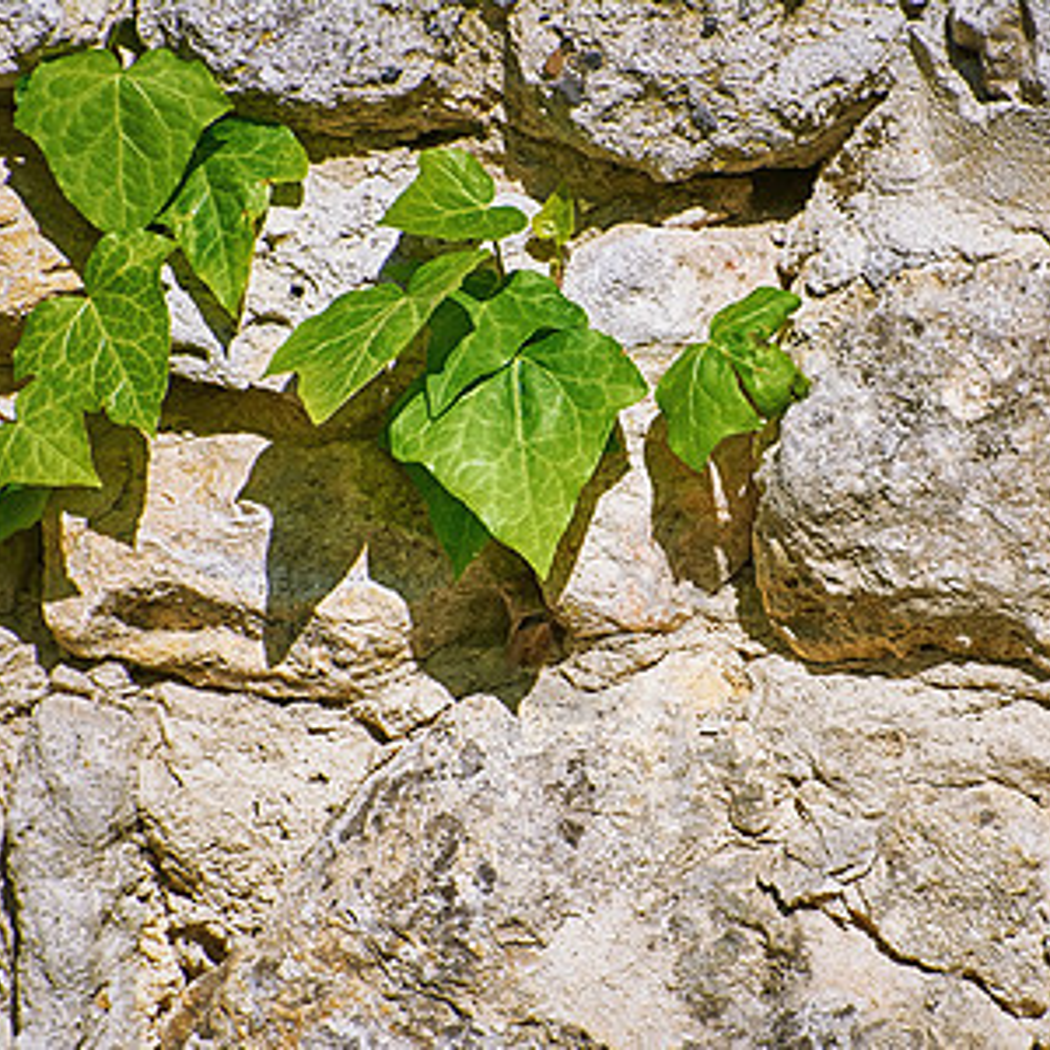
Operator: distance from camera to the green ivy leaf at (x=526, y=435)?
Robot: 62.9 cm.
